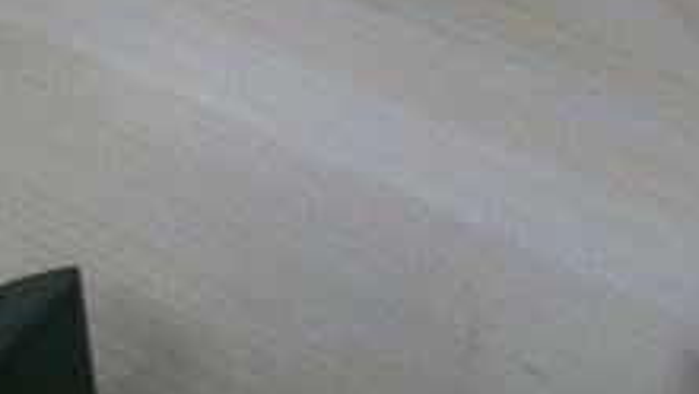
From the viewpoint of this photo, point (325, 17) is 137 millimeters away.
In this photo, of point (484, 297) and point (322, 90), the one closer to the camera is point (484, 297).
The distance from point (484, 297) to point (376, 303) is 17 millimeters.
The photo places point (637, 147) at a depth of 120 millimeters.
The range from the camera to point (262, 49) is 133 millimeters.
The vector from point (274, 309) to point (322, 90) has a length of 43 millimeters.
A straight line from point (637, 147) to point (325, 17) would be 63 millimeters long.
Judging by eye, point (376, 303) is 106 millimeters from the camera.
